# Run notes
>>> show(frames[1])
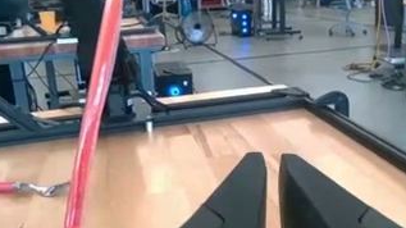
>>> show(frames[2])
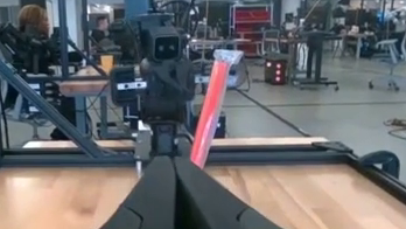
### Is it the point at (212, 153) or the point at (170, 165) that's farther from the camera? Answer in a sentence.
Of the pair the point at (212, 153) and the point at (170, 165), the one farther out is the point at (212, 153).

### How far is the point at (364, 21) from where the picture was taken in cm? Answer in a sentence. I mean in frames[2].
The camera depth at the point at (364, 21) is 521.5 cm.

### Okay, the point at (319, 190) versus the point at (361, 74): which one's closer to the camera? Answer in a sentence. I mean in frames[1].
Between the point at (319, 190) and the point at (361, 74), the one closer to the camera is the point at (319, 190).

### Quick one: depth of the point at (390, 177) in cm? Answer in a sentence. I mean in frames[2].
The photo places the point at (390, 177) at a depth of 73.1 cm.

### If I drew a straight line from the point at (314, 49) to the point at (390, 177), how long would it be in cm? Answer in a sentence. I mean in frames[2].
The point at (314, 49) and the point at (390, 177) sit about 458.6 cm from each other.

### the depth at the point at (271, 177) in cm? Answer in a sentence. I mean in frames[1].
The point at (271, 177) sits 57.0 cm from the camera.

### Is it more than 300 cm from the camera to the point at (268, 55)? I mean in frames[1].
yes

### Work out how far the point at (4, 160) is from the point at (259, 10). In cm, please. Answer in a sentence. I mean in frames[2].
The Euclidean distance from the point at (4, 160) to the point at (259, 10) measures 455.3 cm.

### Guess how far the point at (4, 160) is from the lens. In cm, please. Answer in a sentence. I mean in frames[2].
The photo places the point at (4, 160) at a depth of 75.6 cm.

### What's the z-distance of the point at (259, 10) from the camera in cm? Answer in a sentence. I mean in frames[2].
The z-distance from the camera to the point at (259, 10) is 494.3 cm.

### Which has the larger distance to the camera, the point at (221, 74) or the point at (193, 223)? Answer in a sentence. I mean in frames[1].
Comparing the point at (221, 74) with the point at (193, 223), the object at greater depth is the point at (221, 74).

